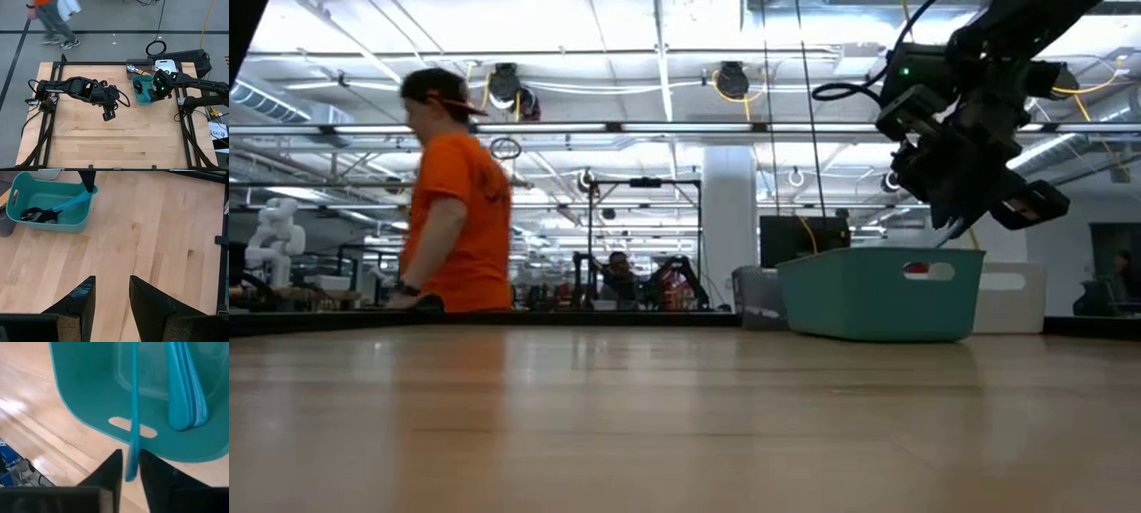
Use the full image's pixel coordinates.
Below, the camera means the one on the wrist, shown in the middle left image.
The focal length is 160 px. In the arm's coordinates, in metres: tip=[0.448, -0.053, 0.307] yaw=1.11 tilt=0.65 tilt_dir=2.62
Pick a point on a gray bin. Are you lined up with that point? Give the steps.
Gray bin: pixel (5, 223)
Where the gripper would land if lowered vertically: (96, 300)
Offset right in the image ≈ -0.251 m
Offset up in the image ≈ 0.202 m
Image right, in the arm's axes = (cos(yaw), sin(yaw)) = (cos(1.11), sin(1.11)) = (0.445, 0.896)
Image up, in the arm's axes = (-sin(yaw), cos(yaw)) = (-0.896, 0.445)
Move = offset right × image right + offset up × image up = -0.251 × (0.445, 0.896) + 0.202 × (-0.896, 0.445) = (-0.293, -0.135) m
Goal = tip + move = (0.448, -0.053) + (-0.293, -0.135) = (0.155, -0.188) m
Length of the move = √((-0.293)² + (-0.135)²) = 0.323 m
Lined up (within 0.02 m)? 0.323 ≥ 0.02, so no
